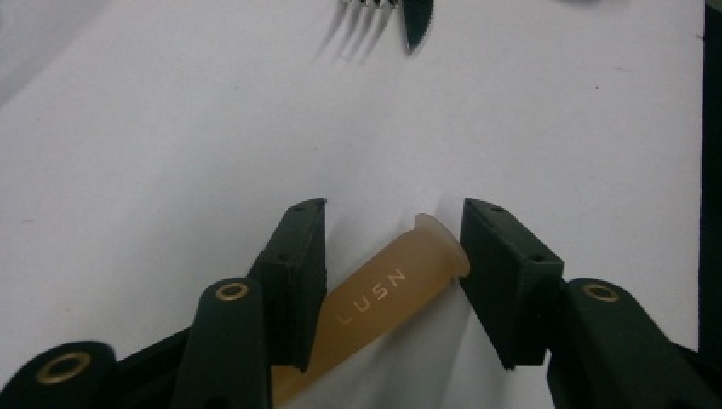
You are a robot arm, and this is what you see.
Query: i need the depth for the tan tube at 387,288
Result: 8.5 centimeters
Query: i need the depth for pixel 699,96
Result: 14.5 centimeters
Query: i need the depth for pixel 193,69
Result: 14.0 centimeters
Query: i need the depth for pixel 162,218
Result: 11.5 centimeters
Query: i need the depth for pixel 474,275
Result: 8.8 centimeters
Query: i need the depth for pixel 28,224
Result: 11.3 centimeters
